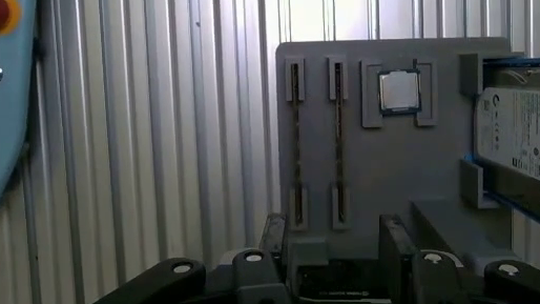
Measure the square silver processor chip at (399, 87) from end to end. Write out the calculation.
True span ≈ 3.7 cm
Edge pixels: (399, 71), (399, 114)
Span in pixels = 114 - 71 = 43 px
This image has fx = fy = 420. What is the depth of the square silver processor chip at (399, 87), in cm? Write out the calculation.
Depth = focal length × true span / span in pixels = 420 × 3.7 / 43 = 36.1 cm
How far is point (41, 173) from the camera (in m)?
0.37
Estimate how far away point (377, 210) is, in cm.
37.0
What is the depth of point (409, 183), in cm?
36.9
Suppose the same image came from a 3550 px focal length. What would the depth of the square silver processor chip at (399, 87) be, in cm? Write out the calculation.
Depth = focal length × true span / span in pixels = 3550 × 3.7 / 43 = 305.5 cm
